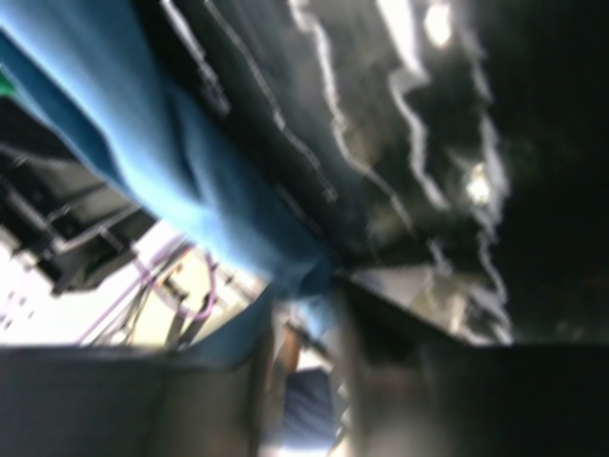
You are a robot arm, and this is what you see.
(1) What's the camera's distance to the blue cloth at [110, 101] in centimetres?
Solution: Roughly 8.9 cm.
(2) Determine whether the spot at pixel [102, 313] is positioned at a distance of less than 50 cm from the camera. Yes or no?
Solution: No.
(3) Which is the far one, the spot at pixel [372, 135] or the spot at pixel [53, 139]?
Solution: The spot at pixel [53, 139].
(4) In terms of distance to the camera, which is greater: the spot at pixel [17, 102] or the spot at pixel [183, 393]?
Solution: The spot at pixel [17, 102].
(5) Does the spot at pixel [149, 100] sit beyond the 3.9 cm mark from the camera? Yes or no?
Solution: Yes.
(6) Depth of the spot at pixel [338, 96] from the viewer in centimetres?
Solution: Roughly 5.9 cm.
